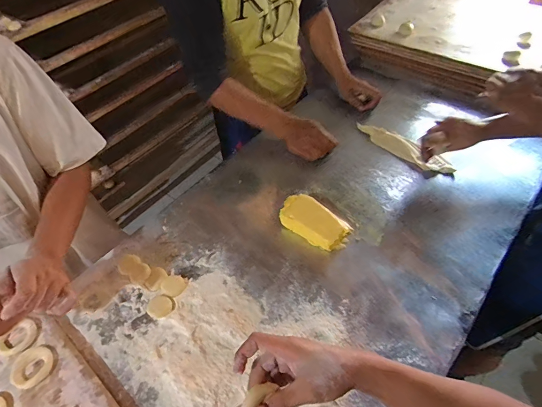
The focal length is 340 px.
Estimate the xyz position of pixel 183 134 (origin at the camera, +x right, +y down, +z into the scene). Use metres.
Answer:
(-0.507, -0.396, 1.983)

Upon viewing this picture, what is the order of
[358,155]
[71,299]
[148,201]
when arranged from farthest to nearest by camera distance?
[148,201], [358,155], [71,299]

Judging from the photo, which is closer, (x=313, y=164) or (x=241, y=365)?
(x=241, y=365)

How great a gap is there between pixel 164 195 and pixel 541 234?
6.012 feet

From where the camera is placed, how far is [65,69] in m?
1.258

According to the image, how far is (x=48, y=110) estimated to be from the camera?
2.046ft

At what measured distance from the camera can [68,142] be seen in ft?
2.188

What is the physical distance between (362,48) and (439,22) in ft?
0.754

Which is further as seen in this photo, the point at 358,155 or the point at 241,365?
the point at 358,155

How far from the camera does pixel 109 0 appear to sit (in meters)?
1.186

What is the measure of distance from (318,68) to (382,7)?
0.392 metres

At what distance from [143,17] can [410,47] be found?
0.946 meters

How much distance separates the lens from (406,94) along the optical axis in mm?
1025

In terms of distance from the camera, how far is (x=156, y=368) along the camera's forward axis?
1.908 feet

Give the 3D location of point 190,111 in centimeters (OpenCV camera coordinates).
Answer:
(-45.4, -51.7, 192.7)

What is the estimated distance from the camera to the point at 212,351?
1.943 feet

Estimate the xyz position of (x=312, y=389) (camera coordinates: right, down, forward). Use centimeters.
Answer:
(4.5, 19.7, 36.5)

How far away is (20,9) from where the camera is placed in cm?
107.2

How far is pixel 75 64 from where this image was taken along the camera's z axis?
1271mm

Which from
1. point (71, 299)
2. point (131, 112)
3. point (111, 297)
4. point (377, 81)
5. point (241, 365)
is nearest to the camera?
point (241, 365)

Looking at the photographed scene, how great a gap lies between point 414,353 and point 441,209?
0.318 metres

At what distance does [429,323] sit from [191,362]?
0.414 meters

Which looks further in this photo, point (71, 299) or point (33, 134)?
point (33, 134)
